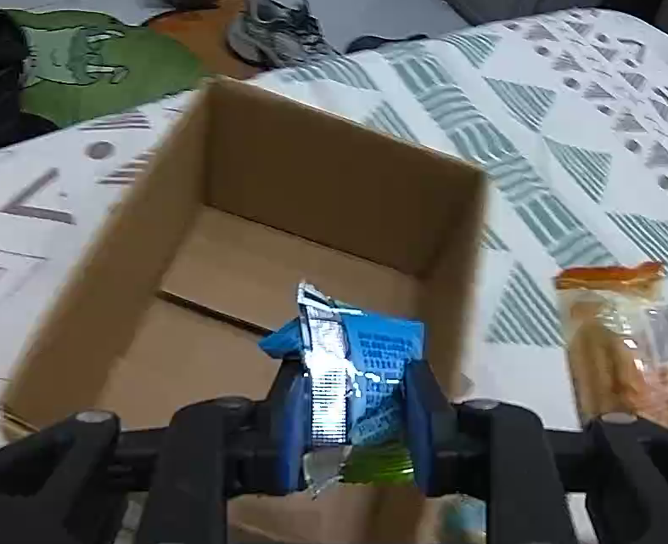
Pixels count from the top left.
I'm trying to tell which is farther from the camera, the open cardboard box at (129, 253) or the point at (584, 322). I'd go with the open cardboard box at (129, 253).
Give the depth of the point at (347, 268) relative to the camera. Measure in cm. Its depth is about 37.9 centimeters.
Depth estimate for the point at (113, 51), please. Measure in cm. Roughly 113.2 centimeters from the viewpoint.
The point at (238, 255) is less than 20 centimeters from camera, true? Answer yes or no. no
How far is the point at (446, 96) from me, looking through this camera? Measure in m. Roughly 0.515 meters from the viewpoint.
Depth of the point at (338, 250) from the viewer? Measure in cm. The camera is 38.4 centimeters from the point at (338, 250).
